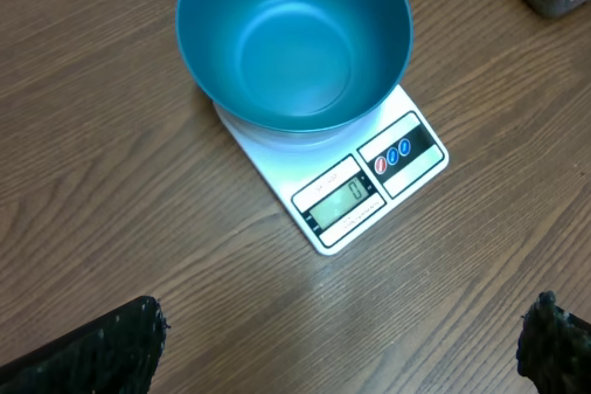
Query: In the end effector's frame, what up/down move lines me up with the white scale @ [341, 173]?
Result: Down 6.6 cm.
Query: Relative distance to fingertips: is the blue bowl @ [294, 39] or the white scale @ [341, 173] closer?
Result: The white scale.
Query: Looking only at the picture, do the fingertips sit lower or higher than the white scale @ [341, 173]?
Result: Lower.
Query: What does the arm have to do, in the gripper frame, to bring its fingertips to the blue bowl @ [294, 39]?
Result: Left 4.7 cm, up 4.1 cm, forward 27.9 cm.
